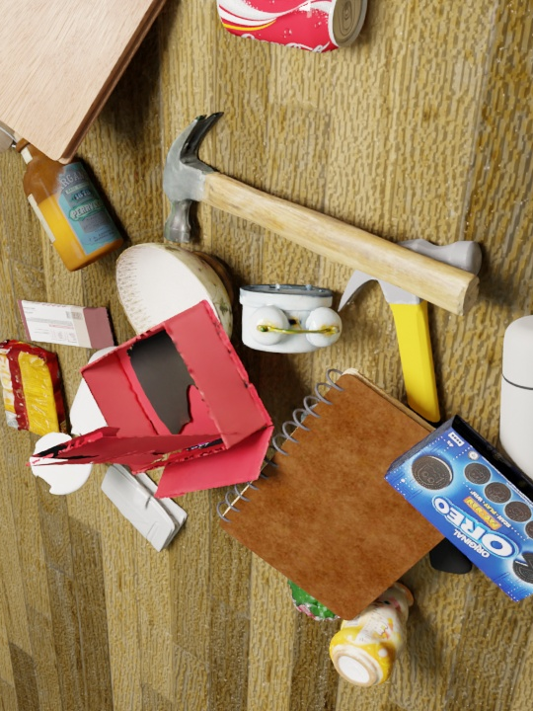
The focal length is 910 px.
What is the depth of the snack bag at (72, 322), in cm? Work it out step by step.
Edge pixels: (23, 322), (112, 330)
Physical span ≈ 10.6 cm
Span in the image = √((112 - 23)² + (330 - 322)²) = 89 px
Distance = focal length × physical span / span in the image = 910 × 10.6 / 89 = 108.4 cm
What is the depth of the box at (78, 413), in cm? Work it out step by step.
Edge pixels: (101, 349), (53, 494)
Physical span ≈ 17.2 cm
Span in the image = √((101 - 53)² + (494 - 349)²) = 153 px
Distance = focal length × physical span / span in the image = 910 × 17.2 / 153 = 102.3 cm
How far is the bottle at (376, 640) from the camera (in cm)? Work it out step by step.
Edge pixels: (396, 582), (349, 682)
Physical span ≈ 10.8 cm
Span in the image = √((396 - 349)² + (682 - 582)²) = 110 px
Distance = focal length × physical span / span in the image = 910 × 10.8 / 110 = 89.3 cm
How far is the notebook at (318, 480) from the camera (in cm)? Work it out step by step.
Edge pixels: (413, 411), (284, 575)
Physical span ≈ 18.7 cm
Span in the image = √((413 - 284)² + (575 - 411)²) = 209 px
Distance = focal length × physical span / span in the image = 910 × 18.7 / 209 = 81.4 cm
